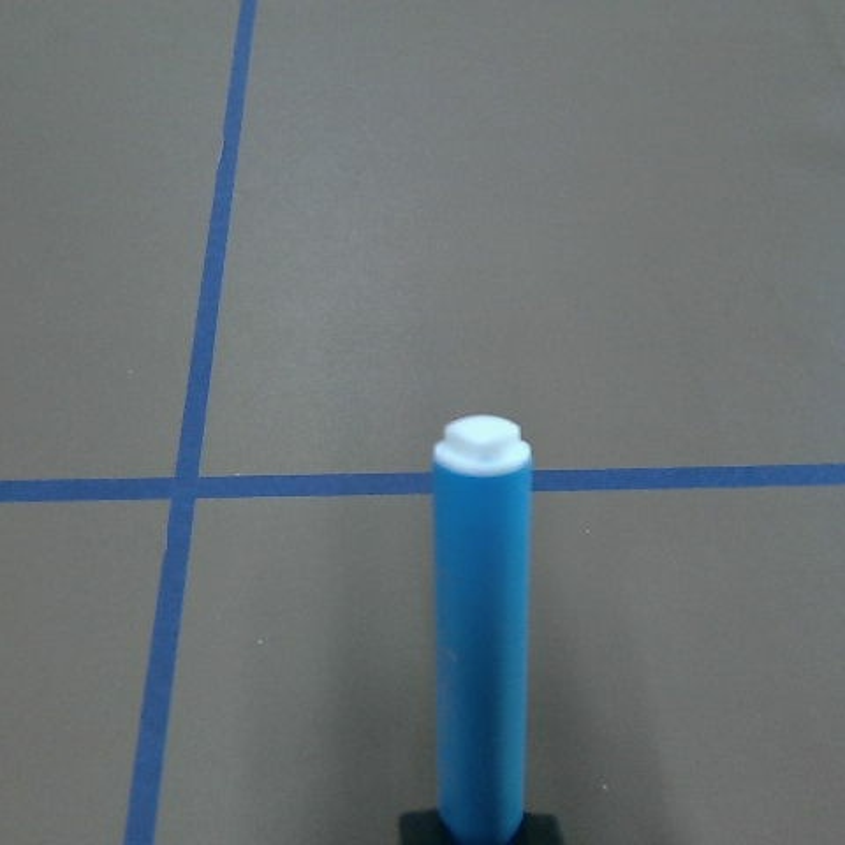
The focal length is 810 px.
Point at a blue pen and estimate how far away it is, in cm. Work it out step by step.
Location: (484, 467)
Opposite edges: (437, 630), (525, 630)
Span in the image = 525 - 437 = 88 px
Actual span ~ 1.6 cm
Distance from the camera = focal length * actual span / span in the image = 810 * 1.6 / 88 = 14.7 cm
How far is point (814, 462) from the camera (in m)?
0.355
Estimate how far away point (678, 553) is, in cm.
33.1
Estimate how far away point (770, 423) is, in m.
0.364
